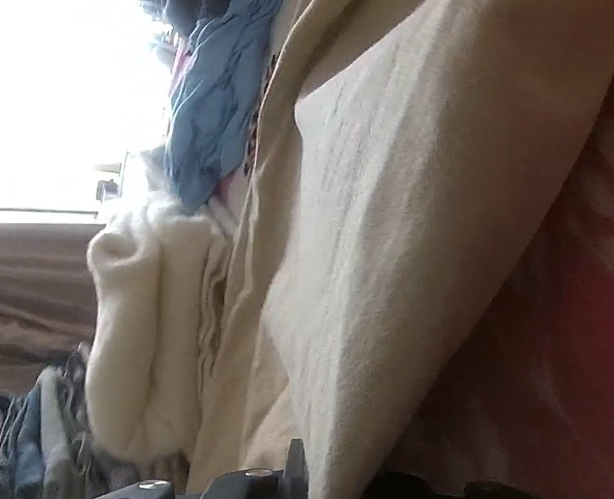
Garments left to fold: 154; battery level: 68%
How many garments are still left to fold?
There are 154 garments left to fold.
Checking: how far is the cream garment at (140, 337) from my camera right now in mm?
322
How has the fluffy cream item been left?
Folded up
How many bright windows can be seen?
There is one bright window.
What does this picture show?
A sideways view shows a large beige cloth in front of the gripper, with a fluffy cream item, other fabrics and a bright window behind it.
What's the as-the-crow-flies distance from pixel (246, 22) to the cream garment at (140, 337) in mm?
229
